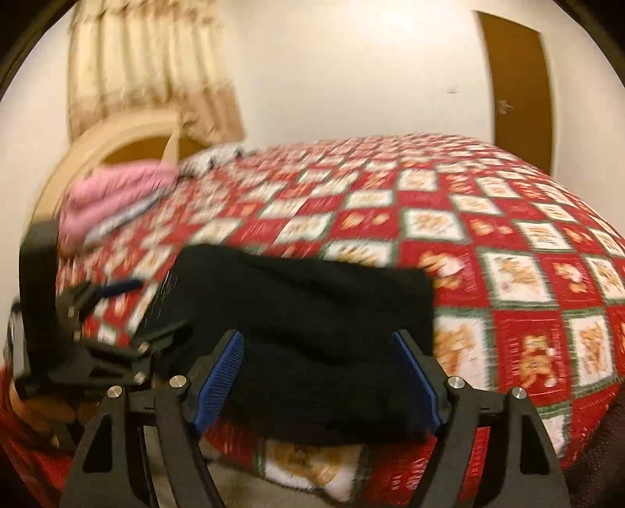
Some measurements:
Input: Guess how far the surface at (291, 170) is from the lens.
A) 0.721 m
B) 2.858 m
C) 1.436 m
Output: A
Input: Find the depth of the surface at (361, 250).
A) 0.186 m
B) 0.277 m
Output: B
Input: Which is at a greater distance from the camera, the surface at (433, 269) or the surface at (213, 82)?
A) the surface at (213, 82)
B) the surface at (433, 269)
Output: A
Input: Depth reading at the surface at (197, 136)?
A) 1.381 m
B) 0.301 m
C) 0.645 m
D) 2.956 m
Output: A
